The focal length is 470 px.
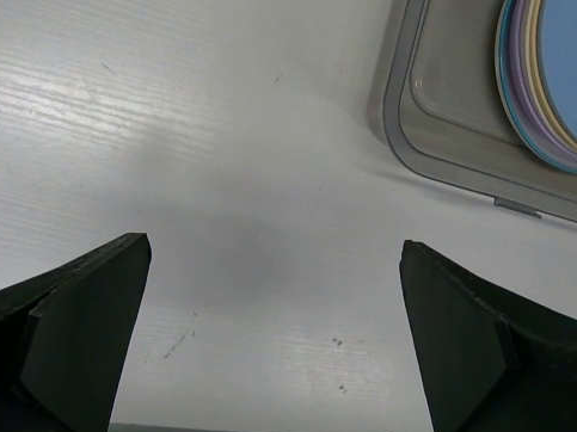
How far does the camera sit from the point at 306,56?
1.121ft

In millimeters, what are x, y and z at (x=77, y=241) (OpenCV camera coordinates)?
(-142, 17, 316)

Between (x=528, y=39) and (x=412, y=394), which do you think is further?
(x=412, y=394)

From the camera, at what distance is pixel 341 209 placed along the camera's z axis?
368 mm

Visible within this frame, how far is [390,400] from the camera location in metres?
0.407

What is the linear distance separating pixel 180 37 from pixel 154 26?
1.8 centimetres

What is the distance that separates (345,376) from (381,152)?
18.6 centimetres

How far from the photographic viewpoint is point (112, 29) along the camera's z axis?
30.3 cm

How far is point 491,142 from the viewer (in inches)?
15.64

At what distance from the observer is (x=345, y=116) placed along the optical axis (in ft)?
1.173

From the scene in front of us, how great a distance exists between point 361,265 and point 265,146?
124mm

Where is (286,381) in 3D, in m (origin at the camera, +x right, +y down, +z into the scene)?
(-0.002, 0.130, 0.376)

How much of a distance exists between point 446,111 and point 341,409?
0.262 m

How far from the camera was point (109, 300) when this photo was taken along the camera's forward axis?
0.398ft

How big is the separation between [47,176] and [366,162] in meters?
0.228

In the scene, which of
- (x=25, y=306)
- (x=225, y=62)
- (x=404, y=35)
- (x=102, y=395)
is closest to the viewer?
(x=25, y=306)

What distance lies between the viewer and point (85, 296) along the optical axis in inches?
4.22

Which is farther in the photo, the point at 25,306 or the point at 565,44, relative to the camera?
the point at 565,44

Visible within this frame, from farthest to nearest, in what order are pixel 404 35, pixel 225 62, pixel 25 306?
pixel 225 62
pixel 404 35
pixel 25 306

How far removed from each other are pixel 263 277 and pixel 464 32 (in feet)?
0.841

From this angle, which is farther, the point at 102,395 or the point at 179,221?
the point at 179,221

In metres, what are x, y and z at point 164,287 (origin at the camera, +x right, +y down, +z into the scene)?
(-0.089, 0.050, 0.338)

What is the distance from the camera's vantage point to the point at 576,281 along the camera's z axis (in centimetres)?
44.9
